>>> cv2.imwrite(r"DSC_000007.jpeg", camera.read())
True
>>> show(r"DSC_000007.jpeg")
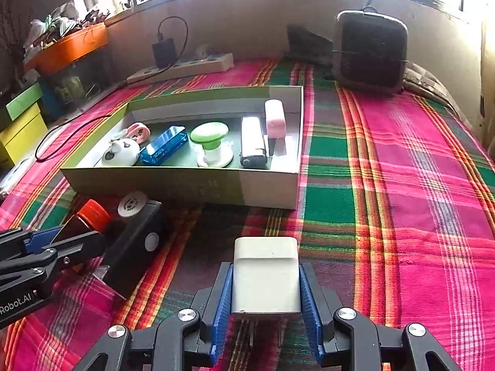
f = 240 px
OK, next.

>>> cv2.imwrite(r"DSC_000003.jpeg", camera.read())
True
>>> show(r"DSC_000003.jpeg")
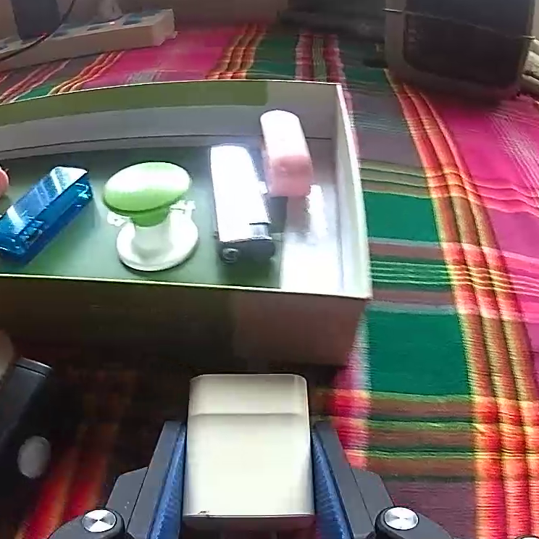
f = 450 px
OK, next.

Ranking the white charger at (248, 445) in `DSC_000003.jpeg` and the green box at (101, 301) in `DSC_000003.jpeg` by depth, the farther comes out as the green box.
